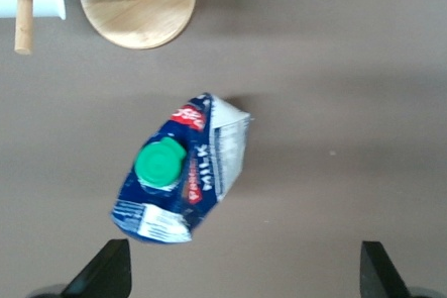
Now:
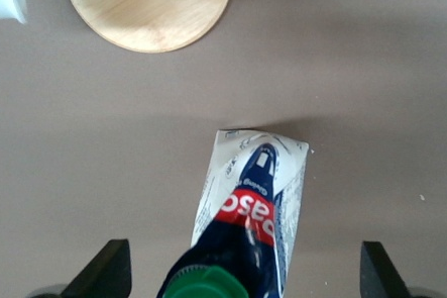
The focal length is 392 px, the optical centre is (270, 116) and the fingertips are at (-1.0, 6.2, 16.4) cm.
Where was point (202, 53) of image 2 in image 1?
[174, 49]
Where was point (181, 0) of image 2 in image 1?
[159, 13]
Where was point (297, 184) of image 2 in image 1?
[233, 130]
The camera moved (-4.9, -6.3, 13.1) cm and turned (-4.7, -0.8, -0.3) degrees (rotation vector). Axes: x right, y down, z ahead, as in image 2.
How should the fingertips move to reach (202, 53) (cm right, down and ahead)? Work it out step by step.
In image 1: (174, 49)
Lens distortion: small
With the camera's turn undone = (174, 49) rotated by (4.7, 0.8, 0.3) degrees = (179, 15)
Shift in y = 15 - 53 = -38 px
Pixels from centre = 15 - 116 = -101 px
Depth = (focal length * move down - pixels from centre * move ahead) / shift = (392 * (-6.3) - (-101) * 13.1) / (-38) = (-2469.6 - (-1323.1)) / (-38) = -1146.5 / (-38) = 30.2 cm
Right of the camera = (x - centre x) * depth / focal length = (202 - 270) * 30.2 / 392 = -5.2 cm
Down from the camera = (y - centre y) * depth / focal length = (53 - 116) * 30.2 / 392 = -4.9 cm
From the fingertips = (right, down, depth) - fingertips = (-5.2, -4.9, 30.2) - (-1.0, 6.2, 16.4) = (-4.2, -11.1, 13.8) cm
Between the fingers? no
